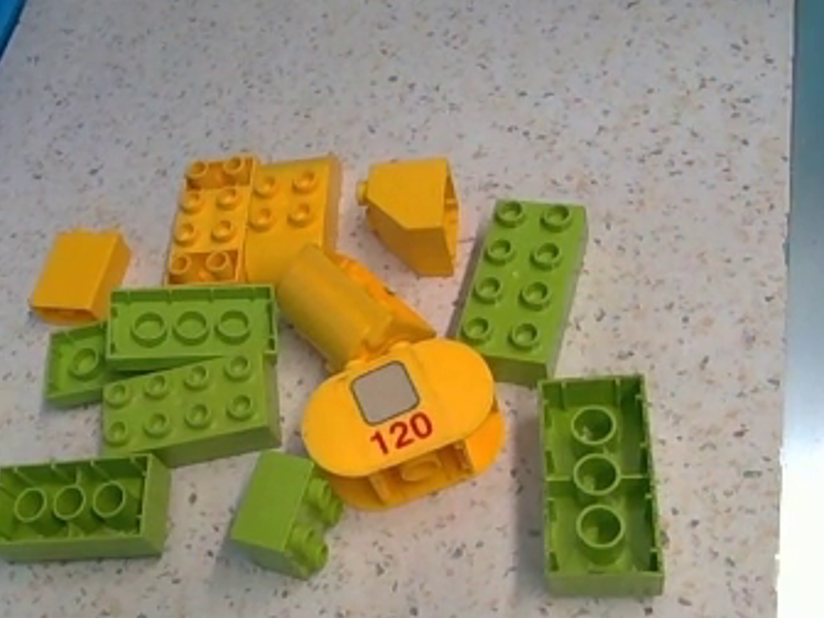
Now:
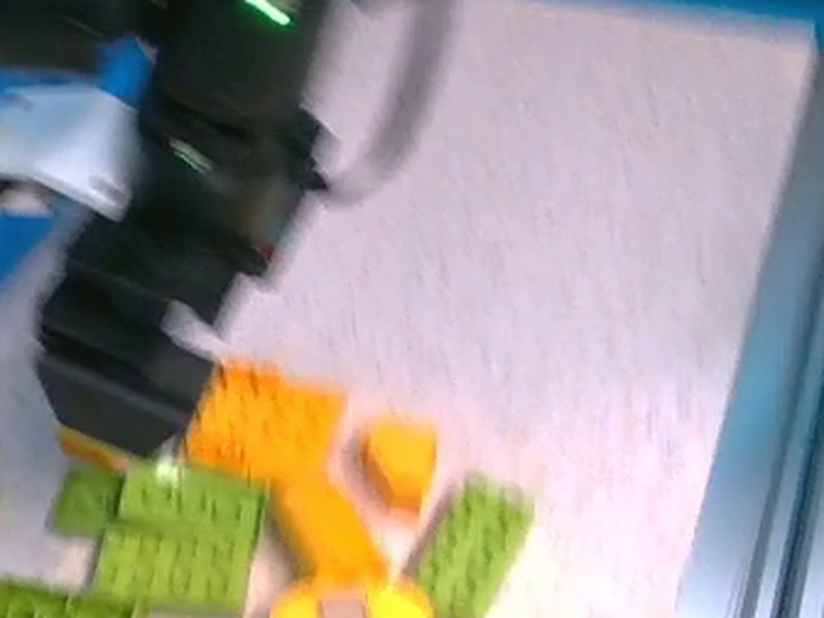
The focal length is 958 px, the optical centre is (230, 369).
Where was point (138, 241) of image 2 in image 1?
moved
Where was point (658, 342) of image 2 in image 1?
out of view
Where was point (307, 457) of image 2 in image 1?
[307, 240]
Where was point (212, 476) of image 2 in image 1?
[205, 295]
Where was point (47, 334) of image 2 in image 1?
moved
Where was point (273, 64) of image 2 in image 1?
moved
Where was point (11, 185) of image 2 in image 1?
moved
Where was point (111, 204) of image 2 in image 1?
moved
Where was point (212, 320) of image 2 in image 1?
moved
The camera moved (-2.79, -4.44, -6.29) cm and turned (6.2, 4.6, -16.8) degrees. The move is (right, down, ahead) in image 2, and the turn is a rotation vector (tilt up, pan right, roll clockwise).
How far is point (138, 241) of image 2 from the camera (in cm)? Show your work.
In image 1: it moved, so can't triangulate
Estimated depth ~ 32.4 cm
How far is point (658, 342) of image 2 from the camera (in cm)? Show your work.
In image 1: out of view, so can't triangulate
Estimated depth ~ 47.3 cm
